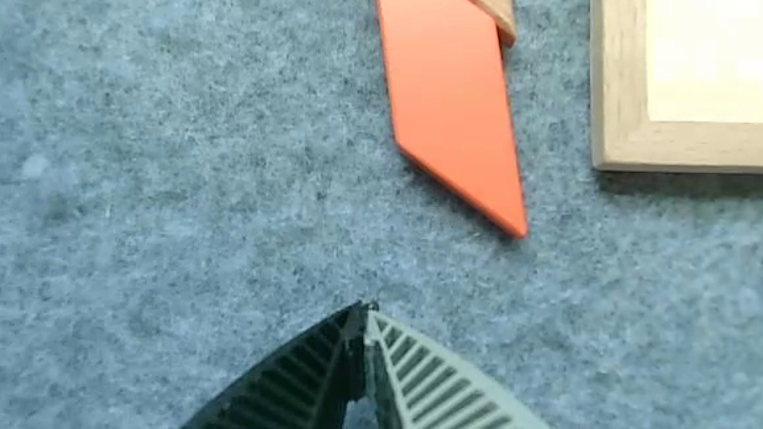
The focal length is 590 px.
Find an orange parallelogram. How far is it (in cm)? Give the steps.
Pixel: (448, 97)
Opposite edges: (389, 93), (503, 76)
Span in pixels = sqrt((503 - 389)^2 + (93 - 76)^2) = 115 px
Real span ≈ 2.5 cm
Distance = focal length * real span / span in pixels = 590 * 2.5 / 115 = 12.8 cm
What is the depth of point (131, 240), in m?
0.136
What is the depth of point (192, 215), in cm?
13.6
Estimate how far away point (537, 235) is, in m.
0.135
